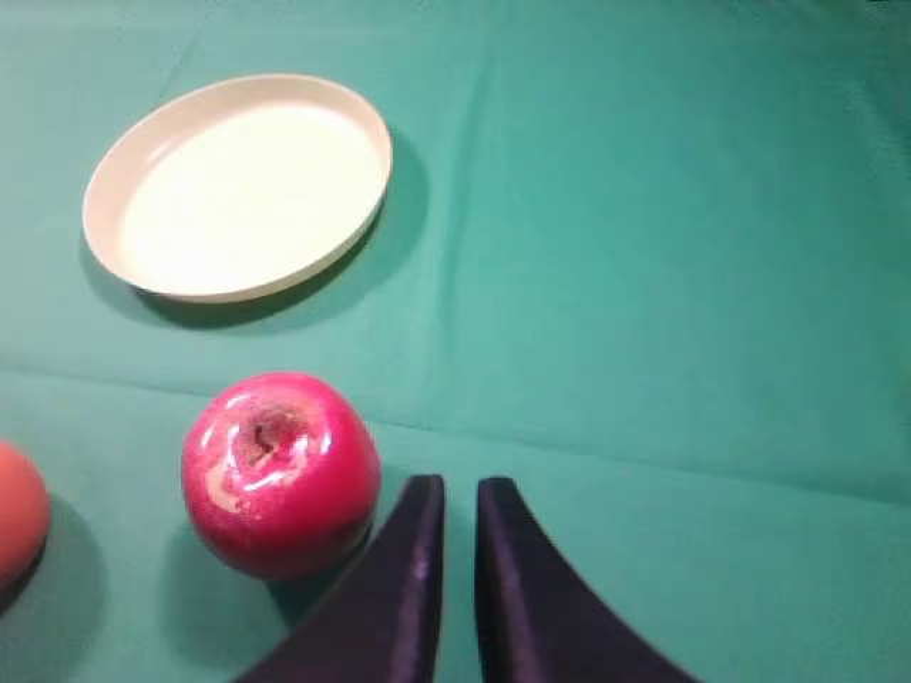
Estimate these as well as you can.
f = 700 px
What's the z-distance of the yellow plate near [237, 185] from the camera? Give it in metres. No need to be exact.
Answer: Approx. 0.44 metres.
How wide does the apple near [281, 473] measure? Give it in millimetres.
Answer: Approx. 72 millimetres.
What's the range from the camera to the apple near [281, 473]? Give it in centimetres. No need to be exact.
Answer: Approx. 25 centimetres.
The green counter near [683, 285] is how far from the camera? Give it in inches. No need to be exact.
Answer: Approx. 14 inches.
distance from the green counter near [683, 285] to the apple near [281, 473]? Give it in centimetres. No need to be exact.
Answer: Approx. 23 centimetres.
